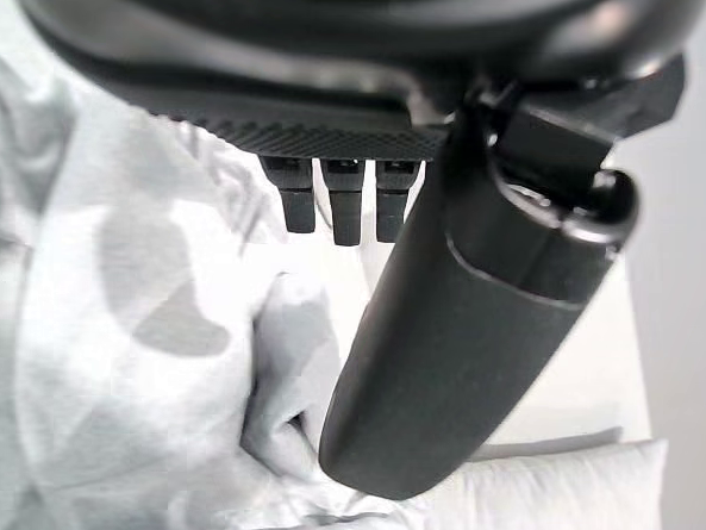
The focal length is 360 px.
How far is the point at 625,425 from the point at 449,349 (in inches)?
30.26

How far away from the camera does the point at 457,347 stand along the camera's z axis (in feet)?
0.219

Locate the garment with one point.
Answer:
(110,332)

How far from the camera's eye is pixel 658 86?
0.048m

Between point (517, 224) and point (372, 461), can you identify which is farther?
point (372, 461)

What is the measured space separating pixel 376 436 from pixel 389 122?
7.3 cm

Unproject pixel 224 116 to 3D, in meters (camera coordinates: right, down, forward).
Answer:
(-0.021, -0.024, 0.060)

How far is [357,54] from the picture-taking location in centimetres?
4.9

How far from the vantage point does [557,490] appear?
487 mm

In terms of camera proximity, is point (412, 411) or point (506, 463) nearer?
point (412, 411)

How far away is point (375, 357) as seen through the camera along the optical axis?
0.078 metres

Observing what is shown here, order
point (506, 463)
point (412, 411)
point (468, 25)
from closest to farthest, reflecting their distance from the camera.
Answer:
point (468, 25), point (412, 411), point (506, 463)

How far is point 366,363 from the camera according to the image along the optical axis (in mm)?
81

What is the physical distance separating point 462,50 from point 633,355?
0.802 m

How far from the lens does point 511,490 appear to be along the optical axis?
0.467 meters

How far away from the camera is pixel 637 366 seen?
637mm

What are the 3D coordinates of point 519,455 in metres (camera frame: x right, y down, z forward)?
(0.256, 0.292, 0.531)

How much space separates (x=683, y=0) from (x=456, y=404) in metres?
0.073
